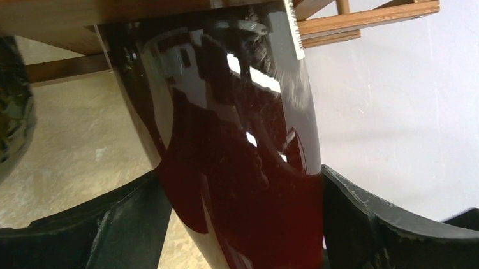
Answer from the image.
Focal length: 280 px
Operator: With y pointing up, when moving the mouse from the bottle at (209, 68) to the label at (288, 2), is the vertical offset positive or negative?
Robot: Positive.
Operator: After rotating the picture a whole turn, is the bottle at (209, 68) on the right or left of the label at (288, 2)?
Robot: Left.
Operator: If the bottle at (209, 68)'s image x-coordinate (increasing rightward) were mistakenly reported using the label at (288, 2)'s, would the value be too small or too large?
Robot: Too large.
